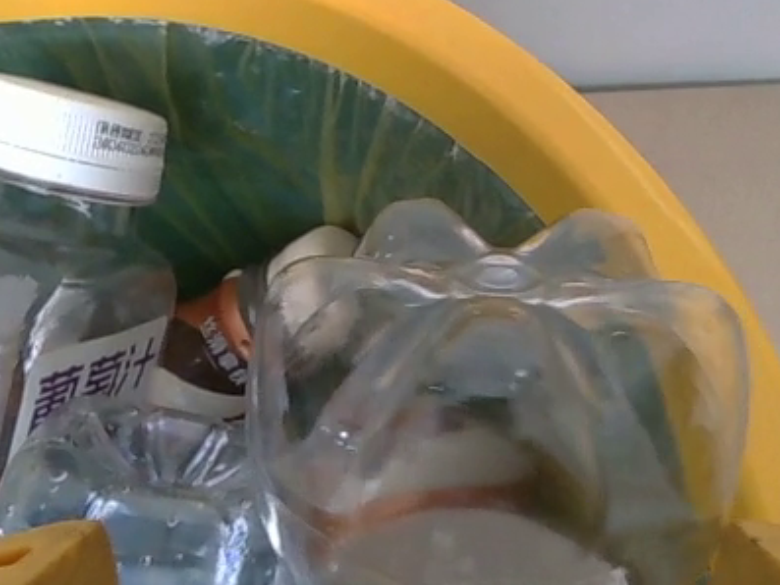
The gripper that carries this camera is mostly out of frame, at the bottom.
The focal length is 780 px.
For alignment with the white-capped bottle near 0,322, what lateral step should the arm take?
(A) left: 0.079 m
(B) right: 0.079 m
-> A
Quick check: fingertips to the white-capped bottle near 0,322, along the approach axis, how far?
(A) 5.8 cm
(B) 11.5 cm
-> A
